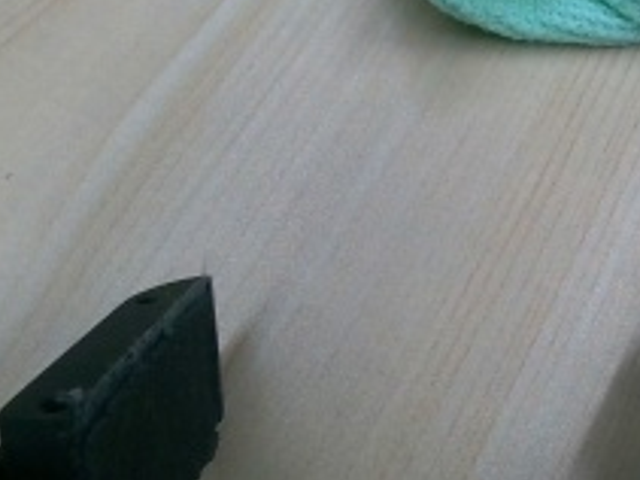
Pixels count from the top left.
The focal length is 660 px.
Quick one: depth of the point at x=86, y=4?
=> About 13.9 cm from the camera.
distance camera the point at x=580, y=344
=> Estimated at 10.4 cm.
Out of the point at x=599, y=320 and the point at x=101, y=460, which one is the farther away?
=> Probably the point at x=599, y=320.
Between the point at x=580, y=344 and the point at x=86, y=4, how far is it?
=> Approximately 11.4 cm.
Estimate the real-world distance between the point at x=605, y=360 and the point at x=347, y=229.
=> approx 4.9 cm
